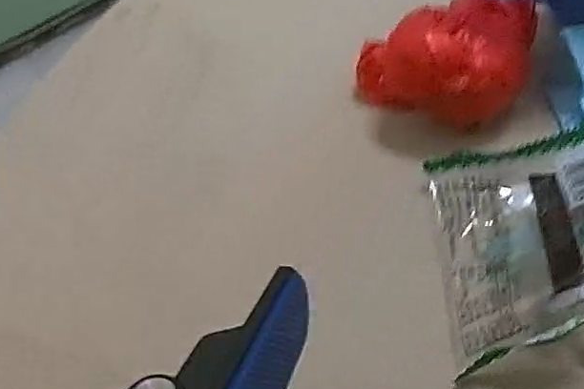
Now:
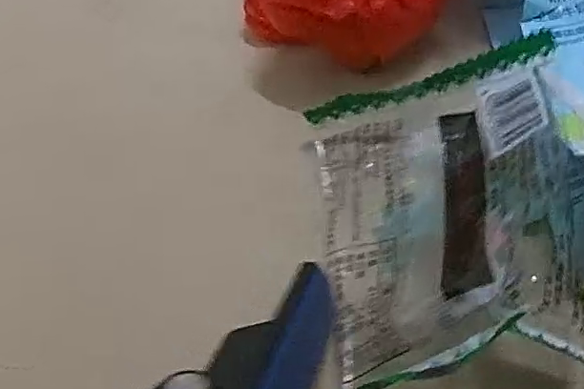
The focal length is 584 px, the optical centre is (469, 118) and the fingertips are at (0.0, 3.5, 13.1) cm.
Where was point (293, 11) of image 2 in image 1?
[416, 84]
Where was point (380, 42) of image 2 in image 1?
[482, 111]
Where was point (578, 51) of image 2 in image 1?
out of view
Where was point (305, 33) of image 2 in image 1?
[421, 101]
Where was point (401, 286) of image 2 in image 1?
[514, 286]
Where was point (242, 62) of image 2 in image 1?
[358, 118]
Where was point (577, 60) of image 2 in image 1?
out of view
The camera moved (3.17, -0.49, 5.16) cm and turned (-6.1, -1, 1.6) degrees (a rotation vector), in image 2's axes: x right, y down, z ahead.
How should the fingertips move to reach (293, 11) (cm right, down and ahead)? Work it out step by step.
Match in image 1: (416, 84)
Lens distortion: small
Corrected for the turn = (416, 84) rotated by (6.1, 1, -1.6) degrees = (424, 22)
Disparity in x = 424 - 293 = 131 px
Pixels from centre = 424 - 469 = -45 px
Depth = (focal length · move right - pixels from centre · move ahead) / disparity = (584 · 3.17 - (-45) · 5.16) / 131 = (1851.28 - (-232.2)) / 131 = 2083.48 / 131 = 15.9 cm
Right of the camera ≈ -5.0 cm
Down from the camera ≈ -3.0 cm
Offset = (right, down, depth) - fingertips = (-5.0, -3.0, 15.9) - (0.0, 3.5, 13.1) = (-5.0, -6.5, 2.8) cm
Between the fingers? no
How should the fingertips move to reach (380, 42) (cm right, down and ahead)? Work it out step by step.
Match in image 1: (482, 111)
Lens distortion: small
Corrected for the turn = (482, 111) rotated by (6.1, 1, -1.6) degrees = (491, 48)
Disparity in x = 491 - 380 = 111 px
Pixels from centre = 491 - 469 = 22 px
Depth = (focal length · move right - pixels from centre · move ahead) / disparity = (584 · 3.17 - 22 · 5.16) / 111 = (1851.28 - 113.52) / 111 = 1737.76 / 111 = 15.7 cm
Right of the camera = (x - centre x) · depth / focal length = (380 - 469) · 15.7 / 584 = -2.4 cm
Down from the camera = (y - centre y) · depth / focal length = (42 - 118) · 15.7 / 584 = -2.0 cm
Offset = (right, down, depth) - fingertips = (-2.4, -2.0, 15.7) - (0.0, 3.5, 13.1) = (-2.4, -5.5, 2.6) cm
Between the fingers? no
